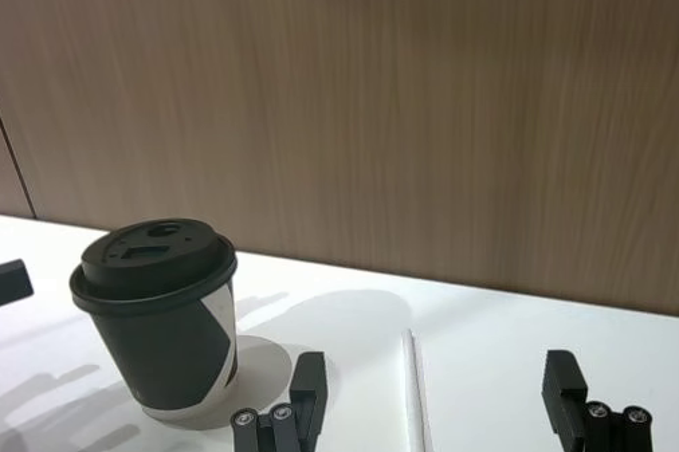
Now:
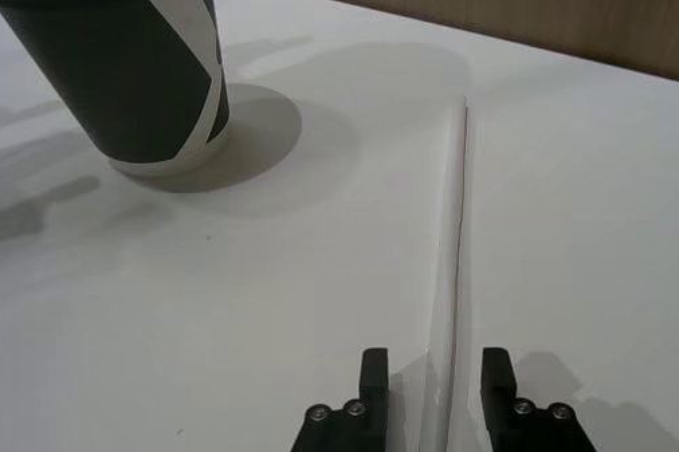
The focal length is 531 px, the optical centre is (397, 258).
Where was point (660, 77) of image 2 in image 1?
[544, 296]
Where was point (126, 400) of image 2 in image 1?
out of view
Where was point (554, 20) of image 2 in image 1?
[464, 266]
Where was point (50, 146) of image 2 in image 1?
[91, 403]
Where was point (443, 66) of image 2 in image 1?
[390, 305]
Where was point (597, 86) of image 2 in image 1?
[502, 309]
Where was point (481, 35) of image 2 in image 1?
[414, 278]
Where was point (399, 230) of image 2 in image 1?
[377, 437]
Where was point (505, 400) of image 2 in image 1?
on the gripper
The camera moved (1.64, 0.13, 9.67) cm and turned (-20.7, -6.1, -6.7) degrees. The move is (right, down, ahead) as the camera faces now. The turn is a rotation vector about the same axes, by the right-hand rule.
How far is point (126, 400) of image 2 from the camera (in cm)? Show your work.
In image 1: out of view, so can't triangulate
Depth ≈ 18.7 cm
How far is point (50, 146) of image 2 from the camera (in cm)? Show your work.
In image 1: (91, 403)
Lens distortion: small
Without the rotation = (91, 403) rotated by (20.7, 6.1, 6.7) degrees = (165, 175)
Disparity in x = 165 - 50 = 115 px
Pixels from centre = 165 - 397 = -232 px
Depth = (focal length × move right - pixels from centre × move ahead) / disparity = (531 × 1.64 - (-232) × 9.67) / 115 = (870.84 - (-2243.44)) / 115 = 3114.28 / 115 = 27.1 cm
